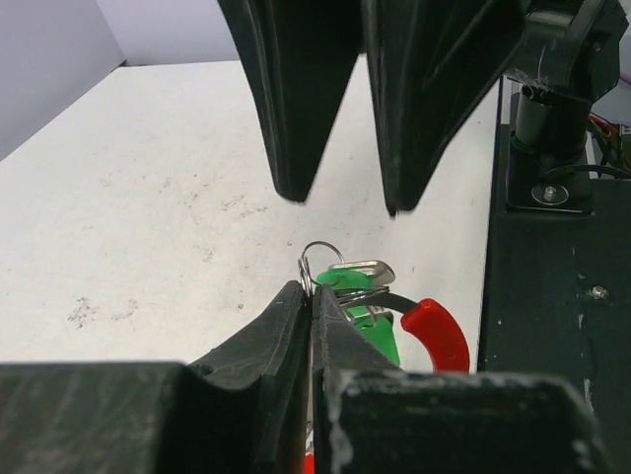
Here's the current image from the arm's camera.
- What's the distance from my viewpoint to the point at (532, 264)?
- Roughly 0.337m.
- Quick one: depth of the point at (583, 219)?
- About 0.357m.
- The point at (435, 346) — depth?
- Maybe 0.172m.
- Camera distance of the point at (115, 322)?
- About 0.383m.
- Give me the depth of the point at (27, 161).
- Approximately 0.639m.
